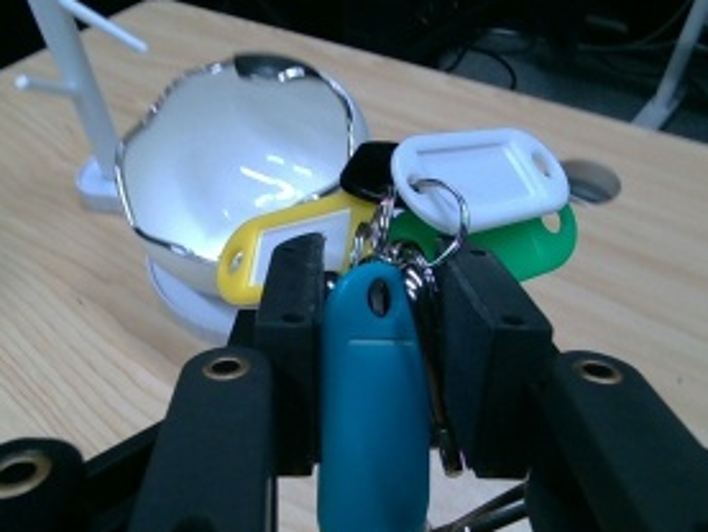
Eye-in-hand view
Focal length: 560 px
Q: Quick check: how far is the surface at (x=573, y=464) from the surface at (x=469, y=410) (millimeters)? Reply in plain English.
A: The actual distance between the surface at (x=573, y=464) and the surface at (x=469, y=410) is close to 20 millimeters.
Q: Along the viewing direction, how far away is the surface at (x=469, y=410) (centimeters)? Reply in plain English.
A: From where the picture was taken, the surface at (x=469, y=410) is about 8.0 centimeters away.
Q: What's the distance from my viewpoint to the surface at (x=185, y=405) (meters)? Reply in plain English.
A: From the lens, the surface at (x=185, y=405) is about 0.063 meters away.
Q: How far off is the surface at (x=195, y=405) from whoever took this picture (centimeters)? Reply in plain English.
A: Along the camera's viewing axis, the surface at (x=195, y=405) is 6.3 centimeters out.
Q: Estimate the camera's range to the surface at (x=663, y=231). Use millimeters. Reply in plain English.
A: From the lens, the surface at (x=663, y=231) is about 353 millimeters away.
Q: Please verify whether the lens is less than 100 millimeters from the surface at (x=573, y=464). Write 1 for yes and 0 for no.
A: 1
